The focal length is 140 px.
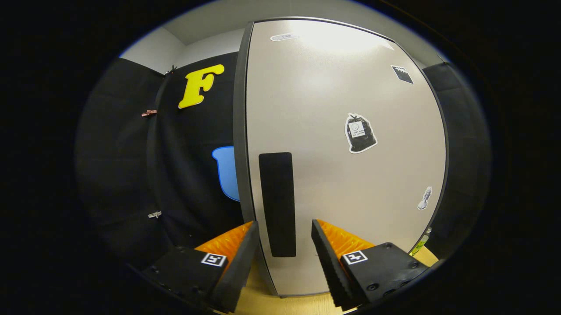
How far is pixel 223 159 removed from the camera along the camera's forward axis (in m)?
0.614

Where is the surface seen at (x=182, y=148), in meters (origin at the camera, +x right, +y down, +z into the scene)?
(-0.512, -0.083, 0.590)

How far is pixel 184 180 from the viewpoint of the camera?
1.973 ft

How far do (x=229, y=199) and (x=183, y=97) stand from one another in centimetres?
68.2

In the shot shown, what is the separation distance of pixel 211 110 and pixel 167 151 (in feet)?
1.144

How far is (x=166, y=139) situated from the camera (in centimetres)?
56.7

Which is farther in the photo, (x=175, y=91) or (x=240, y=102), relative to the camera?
(x=175, y=91)

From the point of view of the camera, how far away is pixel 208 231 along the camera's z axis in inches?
24.94

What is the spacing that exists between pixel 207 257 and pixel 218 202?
2.154 ft

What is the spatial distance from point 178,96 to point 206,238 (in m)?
0.944

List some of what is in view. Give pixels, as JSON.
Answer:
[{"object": "wooden counter", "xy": [263, 302]}, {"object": "dark upright handle", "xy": [276, 203]}, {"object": "shoe cabinet door", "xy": [341, 175]}]

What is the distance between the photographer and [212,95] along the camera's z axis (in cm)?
56.8

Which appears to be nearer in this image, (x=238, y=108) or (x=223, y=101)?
(x=238, y=108)

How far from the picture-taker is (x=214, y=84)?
0.562 m

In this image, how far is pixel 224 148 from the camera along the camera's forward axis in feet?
2.000

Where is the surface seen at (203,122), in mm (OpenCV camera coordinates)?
(-387, -225, 583)

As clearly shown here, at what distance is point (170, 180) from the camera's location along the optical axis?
0.590 meters

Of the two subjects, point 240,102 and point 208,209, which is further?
point 208,209
